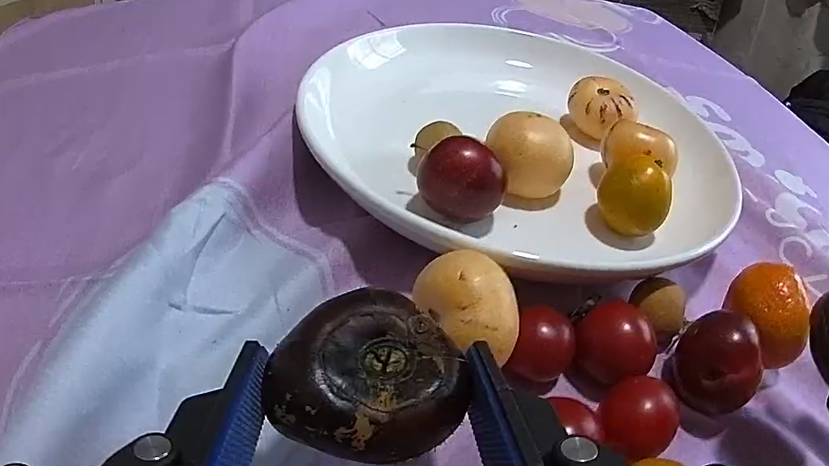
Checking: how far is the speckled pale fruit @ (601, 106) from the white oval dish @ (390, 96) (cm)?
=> 13.3 cm.
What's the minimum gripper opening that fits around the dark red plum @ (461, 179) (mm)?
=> 38 mm.
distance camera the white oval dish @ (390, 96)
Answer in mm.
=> 311 mm.
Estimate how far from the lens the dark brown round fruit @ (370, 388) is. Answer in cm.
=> 10.4 cm.
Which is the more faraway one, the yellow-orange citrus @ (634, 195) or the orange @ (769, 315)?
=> The yellow-orange citrus.
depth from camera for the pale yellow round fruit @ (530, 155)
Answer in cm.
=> 22.5 cm.
